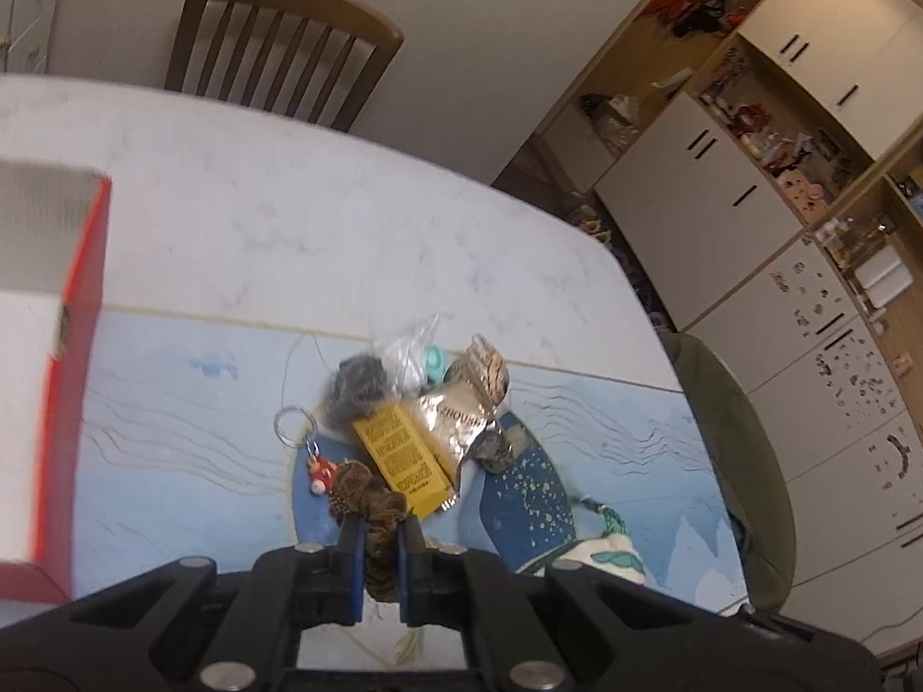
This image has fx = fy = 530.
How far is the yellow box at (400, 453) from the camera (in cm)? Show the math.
Physical size: about 7.3 cm
Edges: (375, 412), (435, 510)
Size in pixels = sqrt((435 - 375)^2 + (510 - 412)^2) = 115 px
Depth = focal length * physical size / size in pixels = 530 * 7.3 / 115 = 33.6 cm
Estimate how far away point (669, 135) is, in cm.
204.3
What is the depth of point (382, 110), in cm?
118.2
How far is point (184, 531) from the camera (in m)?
0.277
